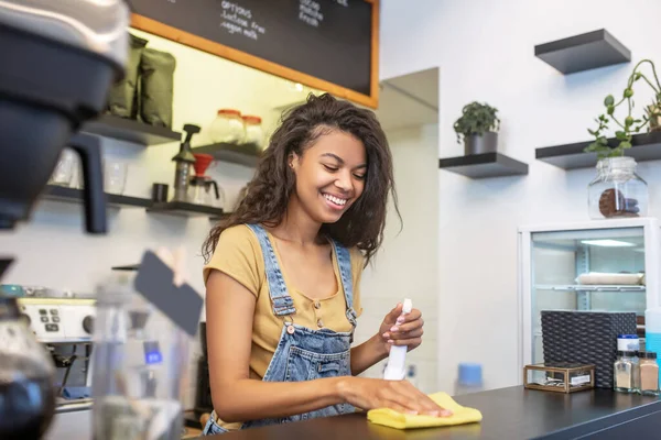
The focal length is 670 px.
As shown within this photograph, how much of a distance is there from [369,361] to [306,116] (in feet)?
2.16

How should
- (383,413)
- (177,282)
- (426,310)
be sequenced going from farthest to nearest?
(426,310) > (383,413) > (177,282)

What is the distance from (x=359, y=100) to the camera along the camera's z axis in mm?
3002

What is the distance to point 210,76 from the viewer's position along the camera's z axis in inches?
136

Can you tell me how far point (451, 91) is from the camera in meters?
3.38

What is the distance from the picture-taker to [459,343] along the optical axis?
321 cm

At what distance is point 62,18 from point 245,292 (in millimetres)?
988

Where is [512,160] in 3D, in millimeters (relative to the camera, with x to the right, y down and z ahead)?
(805, -265, 2949)

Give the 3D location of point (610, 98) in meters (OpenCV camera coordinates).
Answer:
(1.07, -0.47, 2.56)

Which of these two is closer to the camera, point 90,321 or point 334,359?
point 334,359

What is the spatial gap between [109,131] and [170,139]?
0.26m

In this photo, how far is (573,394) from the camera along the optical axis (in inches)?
63.9

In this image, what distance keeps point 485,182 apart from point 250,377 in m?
1.99

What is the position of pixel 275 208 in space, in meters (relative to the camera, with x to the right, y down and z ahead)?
(-0.14, -0.03, 1.69)

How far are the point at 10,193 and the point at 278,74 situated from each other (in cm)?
217

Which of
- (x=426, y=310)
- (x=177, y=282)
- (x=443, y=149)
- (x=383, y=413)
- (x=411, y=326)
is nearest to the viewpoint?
(x=177, y=282)

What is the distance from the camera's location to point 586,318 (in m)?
1.79

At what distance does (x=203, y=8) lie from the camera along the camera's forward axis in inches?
95.4

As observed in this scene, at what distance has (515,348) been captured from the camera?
3031 mm

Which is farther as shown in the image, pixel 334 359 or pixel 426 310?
pixel 426 310

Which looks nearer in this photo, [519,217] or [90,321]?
[90,321]

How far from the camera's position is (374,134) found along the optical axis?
1.75m

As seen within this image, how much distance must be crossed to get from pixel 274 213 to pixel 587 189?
166 cm
